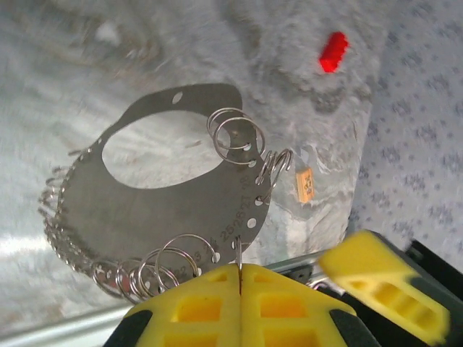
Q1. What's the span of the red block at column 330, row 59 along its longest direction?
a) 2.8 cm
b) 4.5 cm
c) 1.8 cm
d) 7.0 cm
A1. d

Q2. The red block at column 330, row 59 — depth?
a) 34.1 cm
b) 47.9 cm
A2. b

